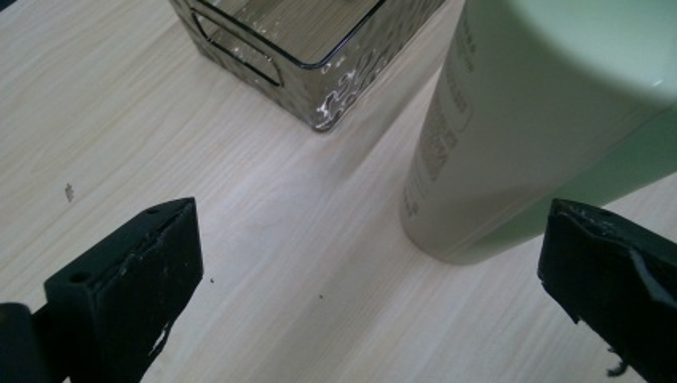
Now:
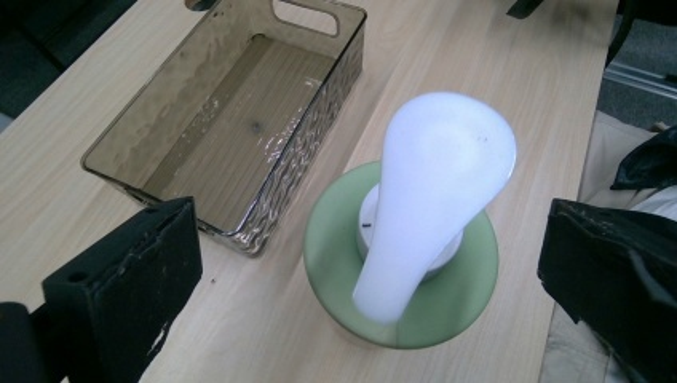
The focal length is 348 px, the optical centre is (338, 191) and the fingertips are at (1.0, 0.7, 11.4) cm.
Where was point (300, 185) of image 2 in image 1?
[391, 65]
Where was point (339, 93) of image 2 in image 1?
out of view
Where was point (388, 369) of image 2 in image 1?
[466, 288]
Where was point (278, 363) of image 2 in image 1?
[329, 252]
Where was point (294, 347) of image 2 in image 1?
[352, 239]
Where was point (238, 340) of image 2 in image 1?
[286, 217]
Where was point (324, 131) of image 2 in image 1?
[432, 8]
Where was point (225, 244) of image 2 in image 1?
[292, 109]
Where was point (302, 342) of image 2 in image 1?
[362, 235]
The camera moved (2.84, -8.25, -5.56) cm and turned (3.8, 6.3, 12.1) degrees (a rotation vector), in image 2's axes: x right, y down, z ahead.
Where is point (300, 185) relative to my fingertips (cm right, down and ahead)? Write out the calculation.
In image 1: (391, 65)
Lens distortion: small
With the camera's turn undone = (391, 65) rotated by (-3.8, -6.3, -12.1) degrees = (328, 87)
Shift in y = 87 − 185 = -98 px
Pixels from centre = 87 − 191 = -104 px
Depth = (focal length × move down − pixels from centre × move ahead) / shift = (348 × (-8.25) − (-104) × (-5.56)) / (-98) = (-2871 − 578.24) / (-98) = -3449.24 / (-98) = 35.2 cm
Right of the camera = (x − centre x) × depth / focal length = (300 − 338) × 35.2 / 348 = -3.8 cm
Down from the camera = (y − centre y) × depth / focal length = (185 − 191) × 35.2 / 348 = -0.6 cm
Offset = (right, down, depth) − fingertips = (-3.8, -0.6, 35.2) − (1.0, 0.7, 11.4) = (-4.8, -1.3, 23.8) cm
If I closed now, would that point be between the fingertips? no
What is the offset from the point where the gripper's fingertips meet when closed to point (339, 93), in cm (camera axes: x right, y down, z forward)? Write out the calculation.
In image 1: out of view, so can't triangulate
Estimated depth ≈ 35.9 cm
Right of the camera = (x − centre x) × depth / focal length = (339 − 338) × 35.9 / 348 = 0.1 cm
Down from the camera = (y − centre y) × depth / focal length = (93 − 191) × 35.9 / 348 = -10.1 cm
Offset = (right, down, depth) − fingertips = (0.1, -10.1, 35.9) − (1.0, 0.7, 11.4) = (-0.9, -10.8, 24.5) cm
If I closed now, would that point be between the fingertips? no
